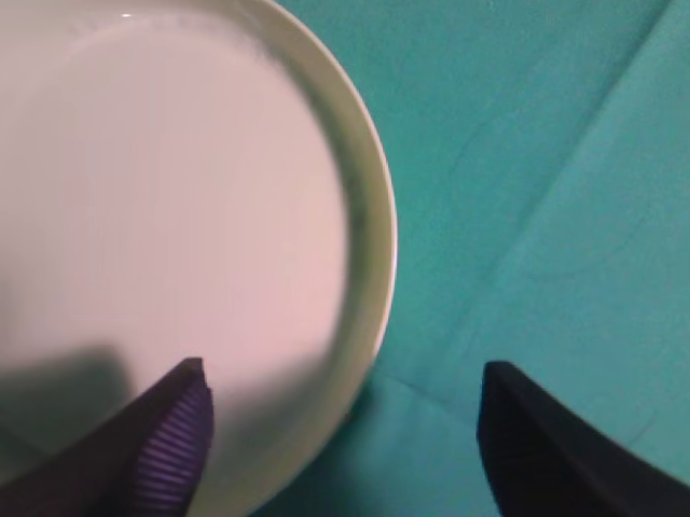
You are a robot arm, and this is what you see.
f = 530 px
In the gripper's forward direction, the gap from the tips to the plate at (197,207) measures 81 mm.
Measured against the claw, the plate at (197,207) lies left.
